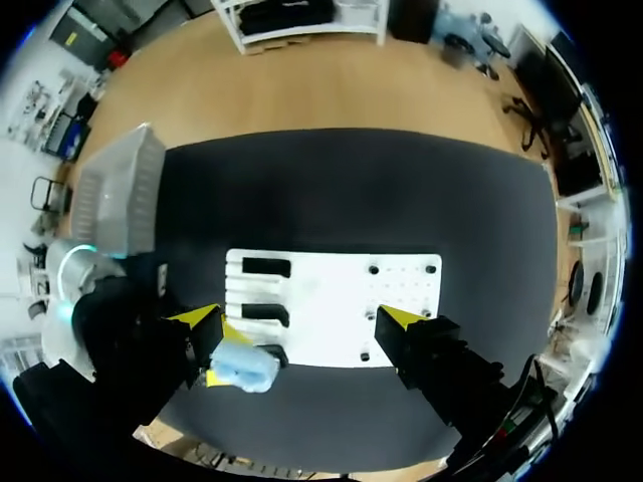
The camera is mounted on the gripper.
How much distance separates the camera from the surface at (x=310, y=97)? about 110.7 centimetres
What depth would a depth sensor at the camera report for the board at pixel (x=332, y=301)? about 26.0 centimetres
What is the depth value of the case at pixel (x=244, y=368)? about 11.8 centimetres
